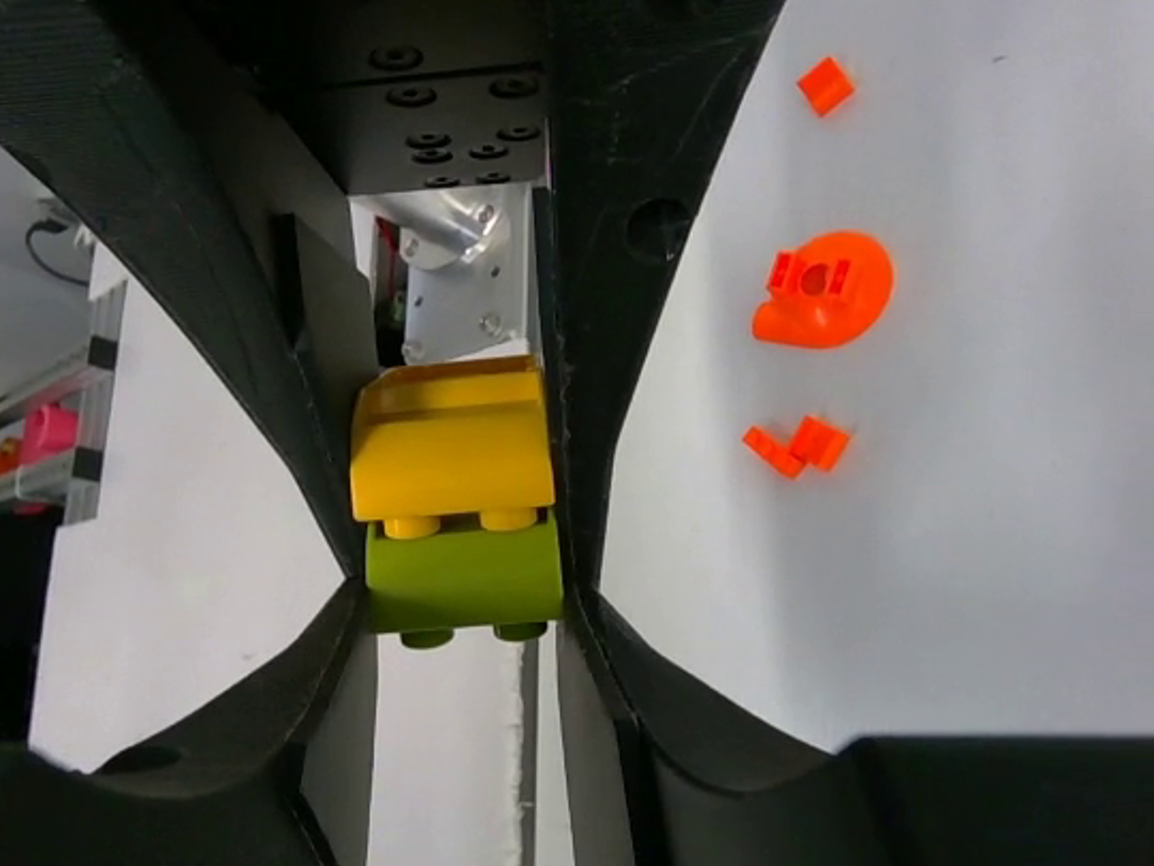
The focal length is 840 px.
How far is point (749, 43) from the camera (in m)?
0.077
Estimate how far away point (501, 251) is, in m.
0.444
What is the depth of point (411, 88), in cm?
11.4
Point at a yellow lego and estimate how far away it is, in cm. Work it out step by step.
Position in the image: (449, 437)
Edges: (353, 458), (548, 440)
Size in pixels = √((548 - 353)² + (458 - 440)²) = 196 px
Physical size ≈ 3.0 cm
Depth = focal length × physical size / size in pixels = 840 × 3.0 / 196 = 12.9 cm
